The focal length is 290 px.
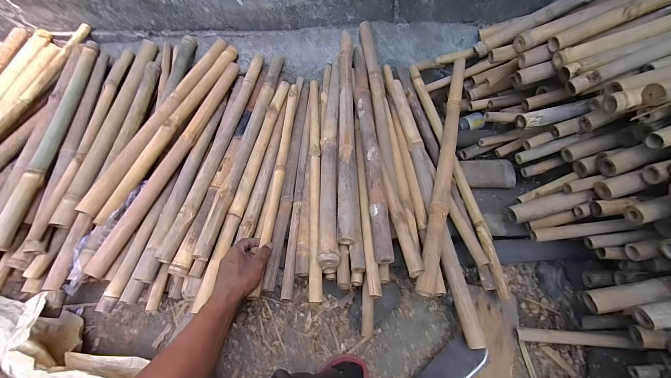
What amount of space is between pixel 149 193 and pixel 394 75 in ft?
2.300

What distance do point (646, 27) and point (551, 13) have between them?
0.656ft

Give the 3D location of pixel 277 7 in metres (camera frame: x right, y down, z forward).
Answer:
(-0.166, -0.519, 0.841)

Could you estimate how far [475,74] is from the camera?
0.798 m

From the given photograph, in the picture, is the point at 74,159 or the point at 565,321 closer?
the point at 565,321

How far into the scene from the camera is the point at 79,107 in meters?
0.795

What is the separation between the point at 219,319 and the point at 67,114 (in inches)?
29.45

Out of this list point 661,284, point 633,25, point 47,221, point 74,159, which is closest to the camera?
point 661,284

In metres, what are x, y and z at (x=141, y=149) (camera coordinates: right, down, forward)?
(-0.460, -0.094, 0.696)

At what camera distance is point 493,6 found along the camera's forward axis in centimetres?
79.8

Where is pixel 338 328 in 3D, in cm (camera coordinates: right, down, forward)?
(0.6, 30.9, 65.3)

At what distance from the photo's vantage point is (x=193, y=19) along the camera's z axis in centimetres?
89.2

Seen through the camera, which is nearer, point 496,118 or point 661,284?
point 661,284

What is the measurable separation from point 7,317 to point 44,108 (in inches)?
20.57

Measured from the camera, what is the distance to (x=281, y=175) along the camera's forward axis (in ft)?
2.219

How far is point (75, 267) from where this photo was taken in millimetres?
591

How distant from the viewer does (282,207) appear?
69.3 cm

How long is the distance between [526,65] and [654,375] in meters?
0.597

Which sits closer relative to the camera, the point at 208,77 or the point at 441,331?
the point at 441,331

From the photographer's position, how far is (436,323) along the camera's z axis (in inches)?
25.44

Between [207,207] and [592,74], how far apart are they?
827 mm

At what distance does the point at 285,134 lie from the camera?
2.522ft

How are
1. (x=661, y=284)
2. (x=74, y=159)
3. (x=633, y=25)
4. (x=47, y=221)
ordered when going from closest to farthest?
(x=661, y=284)
(x=633, y=25)
(x=47, y=221)
(x=74, y=159)
